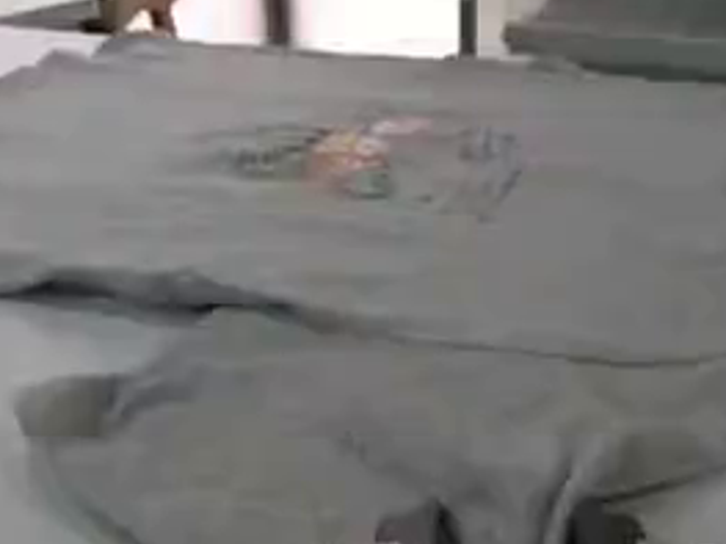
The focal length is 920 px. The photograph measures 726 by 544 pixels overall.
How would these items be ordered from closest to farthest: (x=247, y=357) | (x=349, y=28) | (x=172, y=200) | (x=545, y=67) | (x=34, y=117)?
(x=247, y=357) → (x=172, y=200) → (x=34, y=117) → (x=545, y=67) → (x=349, y=28)

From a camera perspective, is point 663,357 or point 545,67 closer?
point 663,357

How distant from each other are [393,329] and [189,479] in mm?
99

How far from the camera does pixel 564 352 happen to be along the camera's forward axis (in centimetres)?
30.2

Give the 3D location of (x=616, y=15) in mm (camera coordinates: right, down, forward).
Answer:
(354, -355, 1258)

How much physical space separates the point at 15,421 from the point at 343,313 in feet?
0.361

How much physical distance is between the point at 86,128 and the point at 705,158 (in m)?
0.361

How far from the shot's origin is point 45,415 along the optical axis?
27.3cm

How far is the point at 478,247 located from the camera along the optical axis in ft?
1.278

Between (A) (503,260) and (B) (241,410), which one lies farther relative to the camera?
(A) (503,260)

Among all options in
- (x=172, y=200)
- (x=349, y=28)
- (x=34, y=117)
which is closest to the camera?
(x=172, y=200)

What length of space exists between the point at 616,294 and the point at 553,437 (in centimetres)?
11.2

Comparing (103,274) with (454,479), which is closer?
(454,479)

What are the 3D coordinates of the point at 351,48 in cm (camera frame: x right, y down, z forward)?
(-1.5, -47.8, 203.3)

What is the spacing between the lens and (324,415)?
27.0cm

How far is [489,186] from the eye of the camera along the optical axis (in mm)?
462

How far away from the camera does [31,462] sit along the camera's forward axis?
0.266 meters

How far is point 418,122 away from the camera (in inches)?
22.72

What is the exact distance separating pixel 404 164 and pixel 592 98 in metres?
0.186

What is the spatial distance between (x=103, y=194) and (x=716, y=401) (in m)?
0.313

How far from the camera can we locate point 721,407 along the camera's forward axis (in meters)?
0.267

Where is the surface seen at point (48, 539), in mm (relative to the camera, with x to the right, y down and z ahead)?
(-78, 67, 236)

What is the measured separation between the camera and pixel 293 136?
21.60 inches
